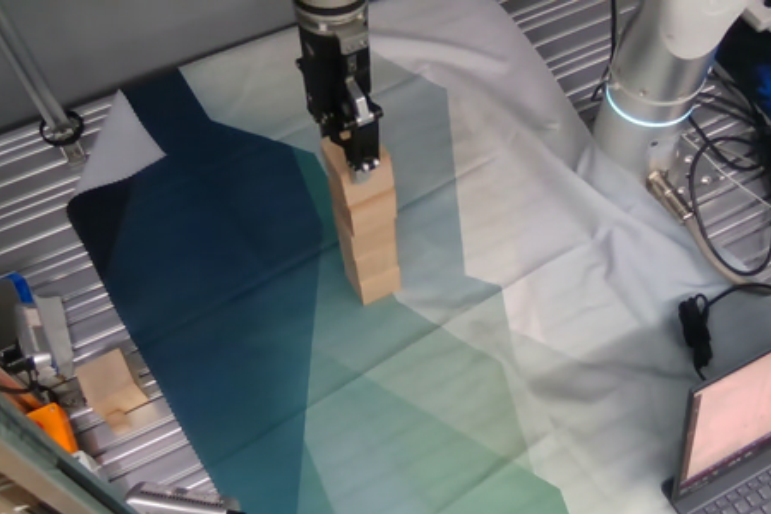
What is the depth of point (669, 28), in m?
0.926
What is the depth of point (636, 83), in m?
1.027
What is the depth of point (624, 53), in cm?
101.9
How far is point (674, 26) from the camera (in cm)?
92.0
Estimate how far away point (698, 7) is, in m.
0.895
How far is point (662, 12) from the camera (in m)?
0.909
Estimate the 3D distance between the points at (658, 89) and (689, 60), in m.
0.055
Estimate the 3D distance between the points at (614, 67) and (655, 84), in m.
0.069
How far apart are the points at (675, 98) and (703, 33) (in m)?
0.112
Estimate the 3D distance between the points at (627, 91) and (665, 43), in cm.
10.3
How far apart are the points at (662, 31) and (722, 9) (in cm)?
6.9
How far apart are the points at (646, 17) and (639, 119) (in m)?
0.155
